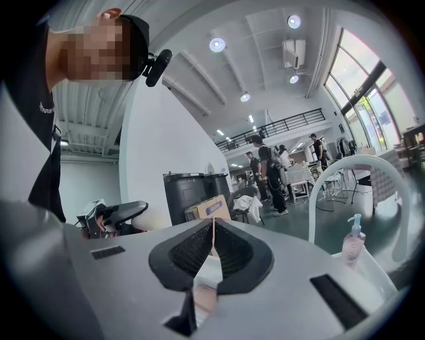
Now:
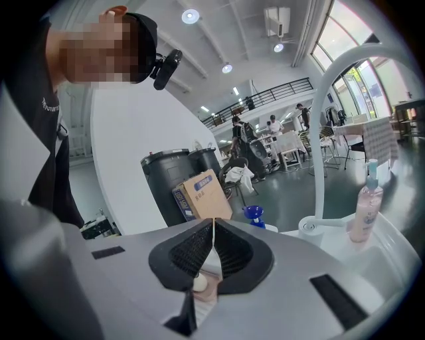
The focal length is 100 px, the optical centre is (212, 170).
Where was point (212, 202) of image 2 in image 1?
hidden
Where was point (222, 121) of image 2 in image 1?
[235, 146]
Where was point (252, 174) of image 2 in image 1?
[261, 205]
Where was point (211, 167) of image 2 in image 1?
[222, 193]
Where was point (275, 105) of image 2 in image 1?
[288, 135]
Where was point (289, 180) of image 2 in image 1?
[296, 212]
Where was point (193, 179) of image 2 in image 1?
[206, 204]
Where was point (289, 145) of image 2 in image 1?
[299, 177]
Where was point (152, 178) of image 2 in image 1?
[168, 197]
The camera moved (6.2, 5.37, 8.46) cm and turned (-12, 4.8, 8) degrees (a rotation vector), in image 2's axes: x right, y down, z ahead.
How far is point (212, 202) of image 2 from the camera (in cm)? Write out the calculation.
Match in image 1: hidden, so can't triangulate
Depth by eye ≈ 98.5 cm
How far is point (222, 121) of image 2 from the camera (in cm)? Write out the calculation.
Match in image 1: (235, 146)
Lens distortion: small
Corrected for the turn = (235, 146) rotated by (12, -4.8, -8) degrees = (222, 120)
Disparity in y = 120 − 121 = -1 px, too small to triangulate
Depth by eye ≈ 557.0 cm
